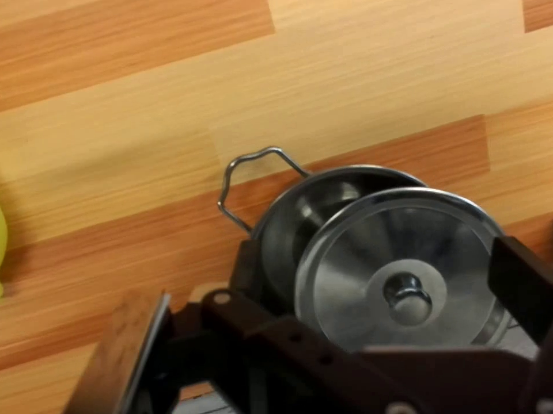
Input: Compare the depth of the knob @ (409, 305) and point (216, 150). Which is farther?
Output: That's point (216, 150).
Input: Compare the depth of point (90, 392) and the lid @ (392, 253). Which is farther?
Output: That's the lid @ (392, 253).
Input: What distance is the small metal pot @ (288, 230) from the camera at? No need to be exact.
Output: 20 cm or so.
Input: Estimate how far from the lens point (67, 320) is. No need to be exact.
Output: Around 22 cm.
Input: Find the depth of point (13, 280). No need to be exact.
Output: Estimated at 22 cm.
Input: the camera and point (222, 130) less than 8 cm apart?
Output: Nope.
